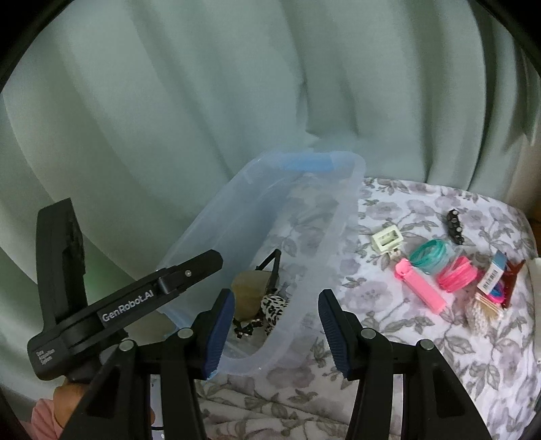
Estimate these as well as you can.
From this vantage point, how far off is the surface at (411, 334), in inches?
about 8.7 in
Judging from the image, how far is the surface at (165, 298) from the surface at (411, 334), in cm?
about 29.7 cm
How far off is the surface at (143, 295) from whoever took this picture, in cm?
about 9.3 cm
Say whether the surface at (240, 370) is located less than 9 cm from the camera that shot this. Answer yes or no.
no
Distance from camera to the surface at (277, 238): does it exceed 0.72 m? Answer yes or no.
no
